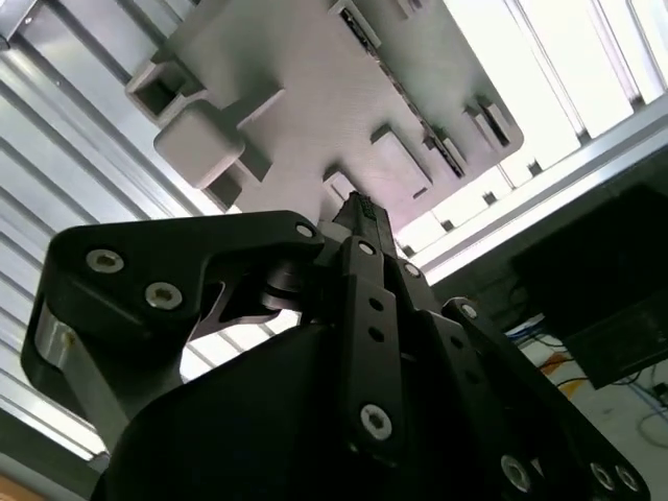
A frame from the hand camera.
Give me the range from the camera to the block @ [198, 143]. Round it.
17 cm.
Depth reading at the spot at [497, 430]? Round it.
Roughly 7 cm from the viewpoint.
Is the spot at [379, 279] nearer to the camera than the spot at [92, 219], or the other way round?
The spot at [379, 279] is the nearer one.
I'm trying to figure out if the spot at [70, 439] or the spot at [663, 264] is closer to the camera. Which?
That's the spot at [70, 439].
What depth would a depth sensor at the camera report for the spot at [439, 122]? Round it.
30 cm from the camera.
